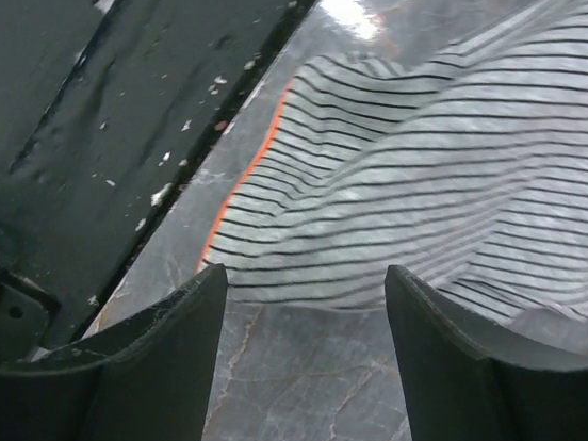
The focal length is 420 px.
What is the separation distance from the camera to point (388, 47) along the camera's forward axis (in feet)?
0.621

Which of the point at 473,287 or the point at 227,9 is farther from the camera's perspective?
the point at 473,287

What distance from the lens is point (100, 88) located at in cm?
18.4

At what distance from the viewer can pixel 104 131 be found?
189mm

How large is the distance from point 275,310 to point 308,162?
0.078m

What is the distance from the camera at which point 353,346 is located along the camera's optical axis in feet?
0.735

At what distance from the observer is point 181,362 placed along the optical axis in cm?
9.8

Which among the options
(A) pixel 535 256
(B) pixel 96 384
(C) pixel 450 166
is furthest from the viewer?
(A) pixel 535 256

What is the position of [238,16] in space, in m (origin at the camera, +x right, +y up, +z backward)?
(-0.024, 0.089, -0.182)

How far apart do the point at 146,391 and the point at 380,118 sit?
15.3cm

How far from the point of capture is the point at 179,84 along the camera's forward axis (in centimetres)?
18.7

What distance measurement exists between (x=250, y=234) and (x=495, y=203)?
11.5cm

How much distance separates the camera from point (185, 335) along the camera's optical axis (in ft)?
0.335

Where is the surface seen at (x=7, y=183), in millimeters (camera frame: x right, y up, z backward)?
(-127, 16, -189)

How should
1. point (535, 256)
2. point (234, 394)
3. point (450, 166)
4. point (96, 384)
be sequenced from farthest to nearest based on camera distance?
point (234, 394) → point (535, 256) → point (450, 166) → point (96, 384)

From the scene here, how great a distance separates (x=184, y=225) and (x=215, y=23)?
0.303ft

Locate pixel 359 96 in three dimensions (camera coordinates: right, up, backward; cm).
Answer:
(3.0, 5.7, -19.1)

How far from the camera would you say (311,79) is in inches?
7.51

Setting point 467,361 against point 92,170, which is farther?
point 92,170

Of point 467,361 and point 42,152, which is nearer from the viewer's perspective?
point 467,361

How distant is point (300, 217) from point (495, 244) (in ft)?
0.325

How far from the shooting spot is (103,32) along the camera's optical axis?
0.179m
